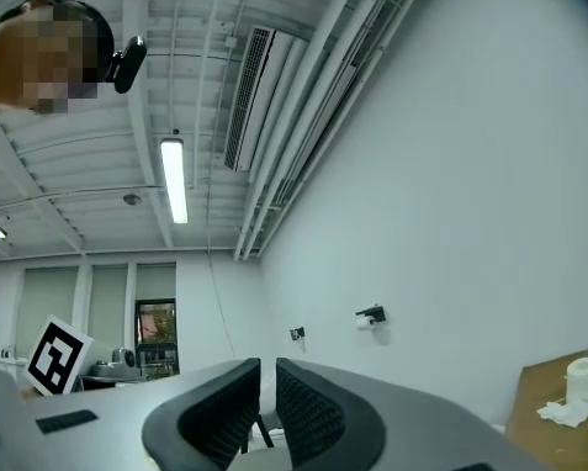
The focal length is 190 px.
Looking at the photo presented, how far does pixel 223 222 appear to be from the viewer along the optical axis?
276.2 centimetres

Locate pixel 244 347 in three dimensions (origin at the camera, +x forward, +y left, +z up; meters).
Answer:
(2.437, 0.722, -1.695)

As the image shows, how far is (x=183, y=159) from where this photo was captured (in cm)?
143.6

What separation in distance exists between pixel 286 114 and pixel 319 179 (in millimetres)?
673

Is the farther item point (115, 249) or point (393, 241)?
point (115, 249)

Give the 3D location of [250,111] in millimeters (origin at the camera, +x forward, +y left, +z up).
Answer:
(1336, 304, 983)

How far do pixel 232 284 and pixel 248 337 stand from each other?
922 mm

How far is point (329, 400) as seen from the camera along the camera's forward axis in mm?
54

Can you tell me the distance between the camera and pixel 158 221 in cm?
208.8

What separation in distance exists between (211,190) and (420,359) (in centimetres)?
253.4

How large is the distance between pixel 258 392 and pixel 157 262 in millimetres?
3414

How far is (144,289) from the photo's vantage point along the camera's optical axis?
2.38 m

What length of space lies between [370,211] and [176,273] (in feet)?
9.54

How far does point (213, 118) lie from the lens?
1.50m

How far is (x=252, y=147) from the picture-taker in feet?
5.44

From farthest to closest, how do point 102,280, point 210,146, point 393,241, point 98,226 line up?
point 102,280 > point 98,226 > point 210,146 > point 393,241

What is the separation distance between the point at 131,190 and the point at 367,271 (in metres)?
2.35

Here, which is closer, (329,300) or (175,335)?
(329,300)

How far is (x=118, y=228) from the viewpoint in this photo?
6.862ft

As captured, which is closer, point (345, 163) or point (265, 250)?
point (345, 163)

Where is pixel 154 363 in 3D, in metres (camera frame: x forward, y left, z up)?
(1.927, 2.107, -1.913)

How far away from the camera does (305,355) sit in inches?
71.95

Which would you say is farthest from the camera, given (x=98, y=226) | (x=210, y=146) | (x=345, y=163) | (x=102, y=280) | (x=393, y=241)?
(x=102, y=280)
